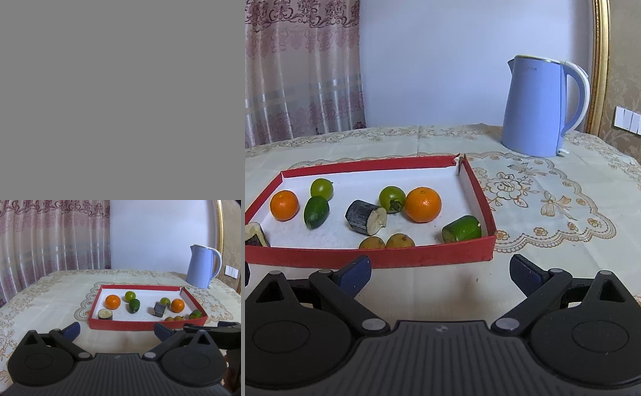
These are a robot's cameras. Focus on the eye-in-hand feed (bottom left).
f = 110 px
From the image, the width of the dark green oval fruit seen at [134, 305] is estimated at 30 millimeters.
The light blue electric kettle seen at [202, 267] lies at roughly 447 millimeters from the camera.
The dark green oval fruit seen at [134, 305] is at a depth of 288 millimeters.
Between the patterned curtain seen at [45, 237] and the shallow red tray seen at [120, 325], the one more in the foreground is the shallow red tray.
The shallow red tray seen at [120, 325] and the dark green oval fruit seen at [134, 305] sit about 77 millimeters from each other.
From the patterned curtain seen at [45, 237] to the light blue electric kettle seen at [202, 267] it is 1072 millimeters.
